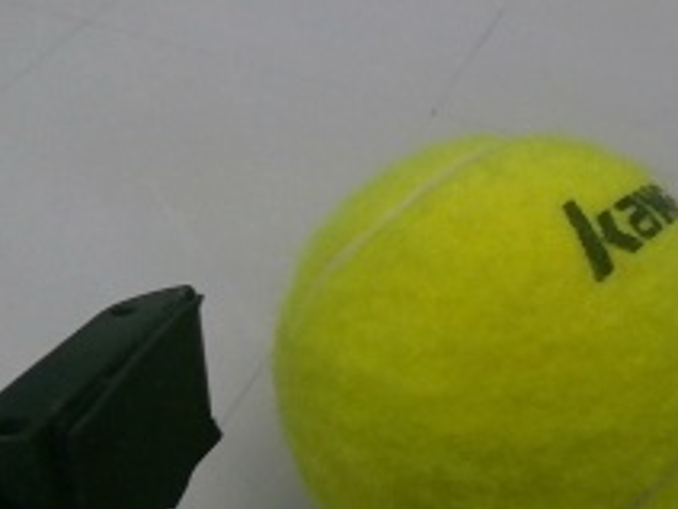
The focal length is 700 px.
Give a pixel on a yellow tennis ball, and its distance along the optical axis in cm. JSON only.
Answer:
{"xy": [516, 305], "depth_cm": 6.9}

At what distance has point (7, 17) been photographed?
243 mm

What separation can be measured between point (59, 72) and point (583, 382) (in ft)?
0.647

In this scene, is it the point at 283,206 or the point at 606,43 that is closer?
the point at 283,206

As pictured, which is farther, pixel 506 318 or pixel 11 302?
pixel 11 302

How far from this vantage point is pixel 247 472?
0.131 meters

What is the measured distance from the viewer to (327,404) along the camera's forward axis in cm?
7.7

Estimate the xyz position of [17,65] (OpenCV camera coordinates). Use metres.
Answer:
(-0.093, -0.055, 0.225)

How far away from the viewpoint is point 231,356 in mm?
148

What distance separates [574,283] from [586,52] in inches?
5.99

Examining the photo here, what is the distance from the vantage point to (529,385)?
0.067 m

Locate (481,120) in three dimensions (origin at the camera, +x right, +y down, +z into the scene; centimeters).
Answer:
(3.9, -3.6, 18.6)

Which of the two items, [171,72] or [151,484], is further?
[171,72]

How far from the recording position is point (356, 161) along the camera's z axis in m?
0.181

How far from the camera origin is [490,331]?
0.227 ft

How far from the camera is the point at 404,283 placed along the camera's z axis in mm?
74

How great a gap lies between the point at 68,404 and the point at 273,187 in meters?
0.115

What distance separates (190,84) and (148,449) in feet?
0.489
